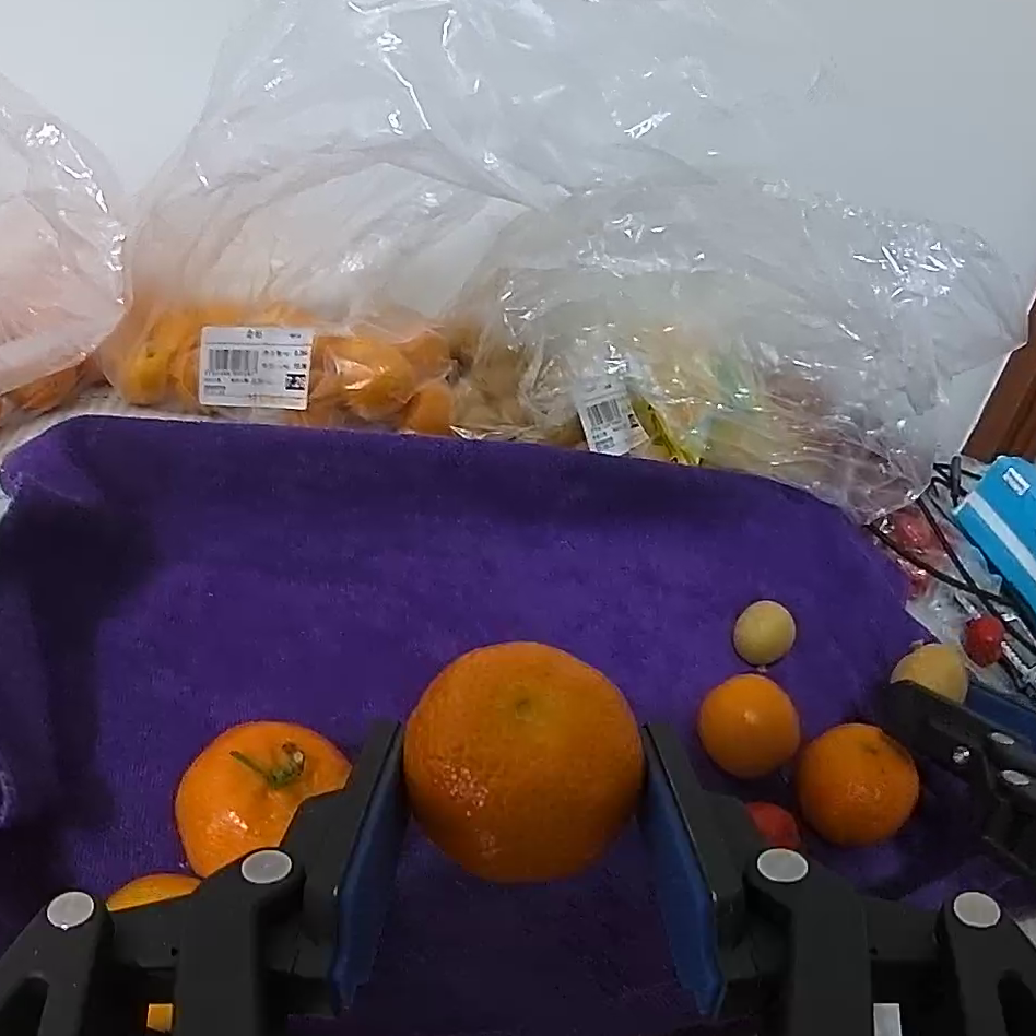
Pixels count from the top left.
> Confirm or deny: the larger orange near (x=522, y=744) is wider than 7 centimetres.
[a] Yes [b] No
b
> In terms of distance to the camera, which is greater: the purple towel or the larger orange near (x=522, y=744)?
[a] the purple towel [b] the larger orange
a
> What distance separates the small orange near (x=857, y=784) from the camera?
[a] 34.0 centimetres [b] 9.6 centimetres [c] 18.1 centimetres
c
